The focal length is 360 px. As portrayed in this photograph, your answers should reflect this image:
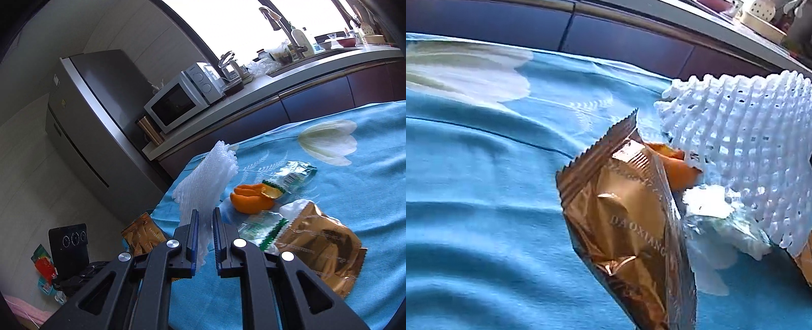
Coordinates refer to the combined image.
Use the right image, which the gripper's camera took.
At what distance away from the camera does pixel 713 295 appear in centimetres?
21.6

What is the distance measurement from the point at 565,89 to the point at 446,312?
268 mm

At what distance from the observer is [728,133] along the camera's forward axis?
0.585ft

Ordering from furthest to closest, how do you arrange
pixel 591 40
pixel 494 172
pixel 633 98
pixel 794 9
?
pixel 794 9, pixel 591 40, pixel 633 98, pixel 494 172

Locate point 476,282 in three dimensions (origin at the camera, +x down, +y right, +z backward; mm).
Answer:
(54, -66, -163)

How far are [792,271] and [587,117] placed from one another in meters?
0.231

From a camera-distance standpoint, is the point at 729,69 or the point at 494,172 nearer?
the point at 494,172

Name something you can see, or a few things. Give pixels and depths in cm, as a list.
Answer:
- gold wrapper (626,240): 9.7 cm

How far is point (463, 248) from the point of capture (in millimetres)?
173

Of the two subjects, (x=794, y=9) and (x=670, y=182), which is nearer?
(x=670, y=182)

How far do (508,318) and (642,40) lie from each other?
705 mm

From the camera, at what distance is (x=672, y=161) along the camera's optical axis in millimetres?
278

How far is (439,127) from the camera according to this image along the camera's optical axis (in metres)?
0.245

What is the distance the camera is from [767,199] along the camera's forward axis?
174 millimetres

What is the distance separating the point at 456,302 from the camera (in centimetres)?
14.9

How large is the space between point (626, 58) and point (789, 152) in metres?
0.634

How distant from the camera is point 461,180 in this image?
215 millimetres

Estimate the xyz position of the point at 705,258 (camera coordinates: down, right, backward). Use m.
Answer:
(0.065, 0.067, -0.242)
